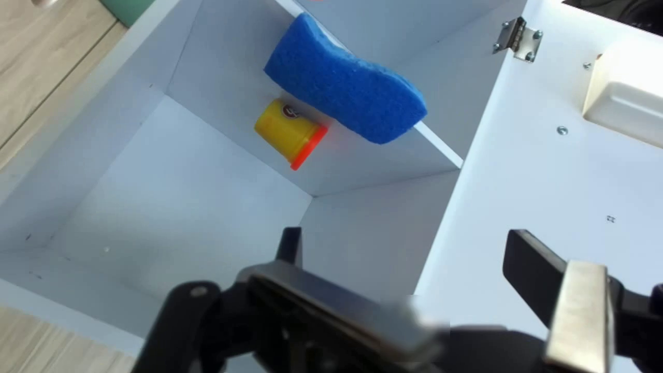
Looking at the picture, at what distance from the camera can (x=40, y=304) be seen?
21.9 centimetres

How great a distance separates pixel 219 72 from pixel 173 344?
0.323 metres

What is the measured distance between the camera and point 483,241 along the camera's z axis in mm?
309

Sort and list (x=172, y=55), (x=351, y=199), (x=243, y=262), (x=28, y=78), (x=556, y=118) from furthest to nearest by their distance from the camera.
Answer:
1. (x=28, y=78)
2. (x=243, y=262)
3. (x=351, y=199)
4. (x=556, y=118)
5. (x=172, y=55)

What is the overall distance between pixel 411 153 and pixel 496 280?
126mm

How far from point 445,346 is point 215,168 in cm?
44.4

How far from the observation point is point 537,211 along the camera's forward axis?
0.324 m

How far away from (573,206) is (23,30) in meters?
1.644

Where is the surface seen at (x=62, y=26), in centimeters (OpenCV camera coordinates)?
(-96.3, -57.8, 135.4)

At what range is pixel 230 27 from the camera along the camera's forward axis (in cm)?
29.9

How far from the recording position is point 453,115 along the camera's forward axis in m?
0.383

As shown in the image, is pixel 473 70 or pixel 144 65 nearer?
pixel 144 65

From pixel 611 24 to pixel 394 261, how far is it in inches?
14.02

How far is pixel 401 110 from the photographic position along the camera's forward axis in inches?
10.19

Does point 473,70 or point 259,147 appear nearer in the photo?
point 473,70

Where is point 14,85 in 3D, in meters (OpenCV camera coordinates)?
(-1.063, -0.344, 1.268)

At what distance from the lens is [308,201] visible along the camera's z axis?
1.812 ft

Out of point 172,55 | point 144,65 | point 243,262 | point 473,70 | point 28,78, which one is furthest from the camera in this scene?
point 28,78

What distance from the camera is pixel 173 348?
9.0 centimetres

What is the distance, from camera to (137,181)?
44.3 cm

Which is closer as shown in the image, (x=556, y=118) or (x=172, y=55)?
(x=172, y=55)

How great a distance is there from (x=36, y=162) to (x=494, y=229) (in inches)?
12.20

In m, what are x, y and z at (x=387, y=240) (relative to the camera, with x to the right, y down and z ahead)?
(0.050, 0.048, 0.348)
